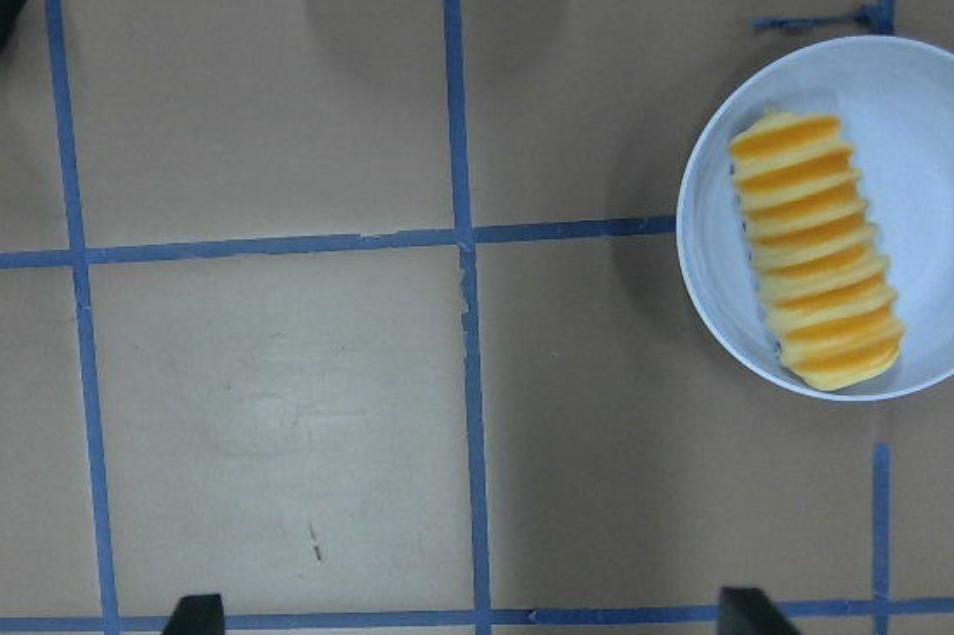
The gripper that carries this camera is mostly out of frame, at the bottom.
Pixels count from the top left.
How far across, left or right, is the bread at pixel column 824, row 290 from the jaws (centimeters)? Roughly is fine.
right 21
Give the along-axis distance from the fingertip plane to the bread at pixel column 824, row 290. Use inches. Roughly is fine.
11
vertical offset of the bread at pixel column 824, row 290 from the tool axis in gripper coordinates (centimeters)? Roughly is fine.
up 4
